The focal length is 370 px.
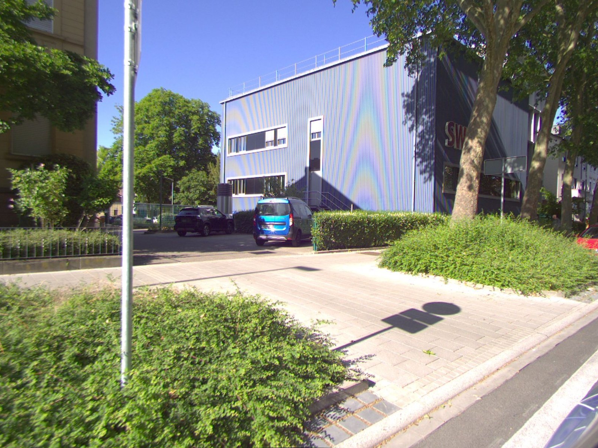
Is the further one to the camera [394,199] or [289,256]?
[394,199]

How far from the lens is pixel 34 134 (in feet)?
35.2

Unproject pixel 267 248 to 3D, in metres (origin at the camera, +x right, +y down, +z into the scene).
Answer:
(-1.07, 0.80, 12.52)

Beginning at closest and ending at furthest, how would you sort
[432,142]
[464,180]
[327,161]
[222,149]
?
[464,180]
[432,142]
[327,161]
[222,149]

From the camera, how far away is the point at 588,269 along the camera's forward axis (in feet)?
27.8

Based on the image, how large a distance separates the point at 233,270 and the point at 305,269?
1640 mm

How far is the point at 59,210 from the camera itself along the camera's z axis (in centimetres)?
986

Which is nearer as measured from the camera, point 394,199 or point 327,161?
point 394,199

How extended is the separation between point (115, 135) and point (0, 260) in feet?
165

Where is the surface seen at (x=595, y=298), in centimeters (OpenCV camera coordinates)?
(574, 140, 729)

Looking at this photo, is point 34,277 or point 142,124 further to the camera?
point 34,277

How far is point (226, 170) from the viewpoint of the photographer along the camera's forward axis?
37.2 metres

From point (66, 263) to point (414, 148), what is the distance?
2082cm

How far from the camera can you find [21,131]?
10496 mm

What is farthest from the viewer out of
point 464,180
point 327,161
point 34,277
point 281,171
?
point 281,171

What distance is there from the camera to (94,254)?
25.5 feet

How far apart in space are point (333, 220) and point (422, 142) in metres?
13.5

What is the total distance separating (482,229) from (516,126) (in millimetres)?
26595

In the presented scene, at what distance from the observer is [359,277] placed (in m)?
7.88

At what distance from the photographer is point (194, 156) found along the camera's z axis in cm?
4785

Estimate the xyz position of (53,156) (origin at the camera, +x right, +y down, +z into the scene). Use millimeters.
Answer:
(-6632, -1748, 9875)

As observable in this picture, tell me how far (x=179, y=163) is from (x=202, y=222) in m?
29.6

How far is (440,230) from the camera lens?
30.5ft
